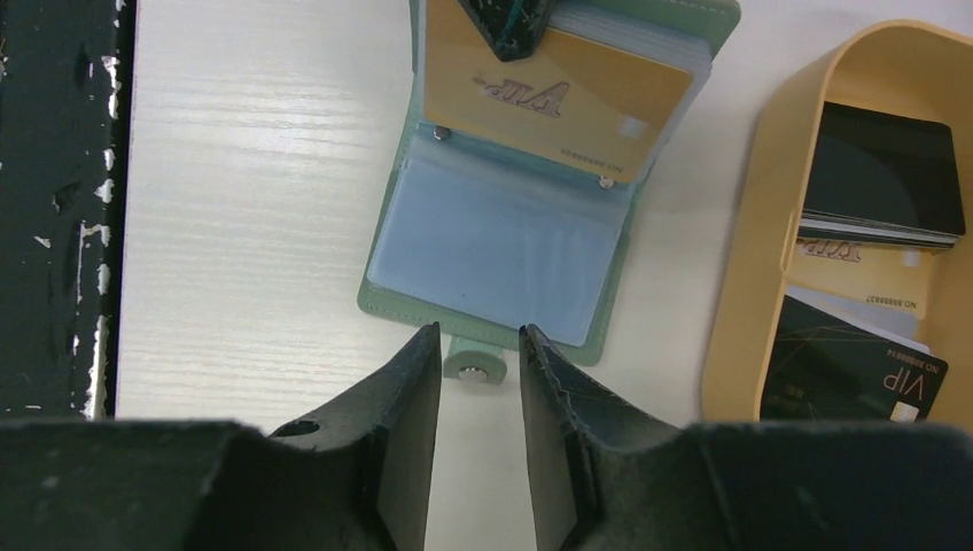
Where does the gold-tan card at (576, 103) sit laterally compared with the fingertips? In centimeters, please.
right 3.2 centimeters
Along the viewing direction, how far away is the gold-tan card at (576, 103)? In centimeters, please.
16.3 centimeters
How much approach distance remains between the fingertips and the tan tray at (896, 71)? In centimeters, please.
11.8 centimeters
how far left-right is the tan tray relative to the hand
In centimeters, please.
right 17.7 centimeters
